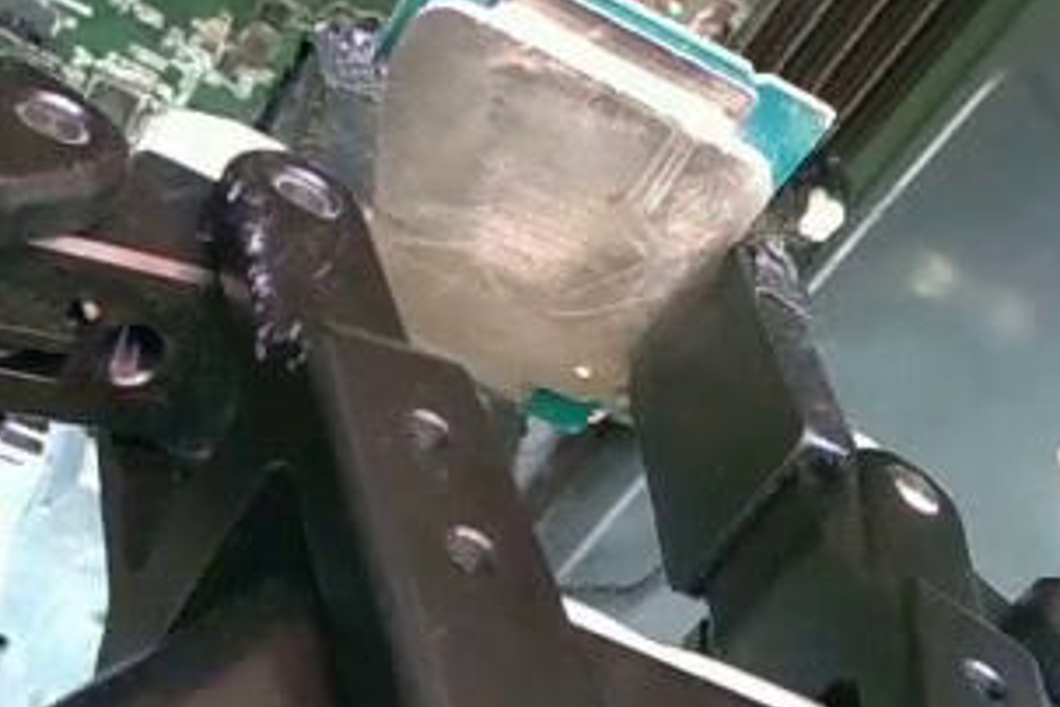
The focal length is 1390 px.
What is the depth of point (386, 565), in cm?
7.4
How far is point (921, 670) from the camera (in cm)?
9.0
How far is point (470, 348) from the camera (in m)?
0.158
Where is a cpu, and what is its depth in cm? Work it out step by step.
Location: (571, 173)
Opposite edges: (382, 93), (697, 268)
Size in the image = sqrt((697 - 382)^2 + (268 - 93)^2) = 360 px
True size ≈ 3.9 cm
Distance = focal length * true size / size in the image = 1390 * 3.9 / 360 = 15.1 cm
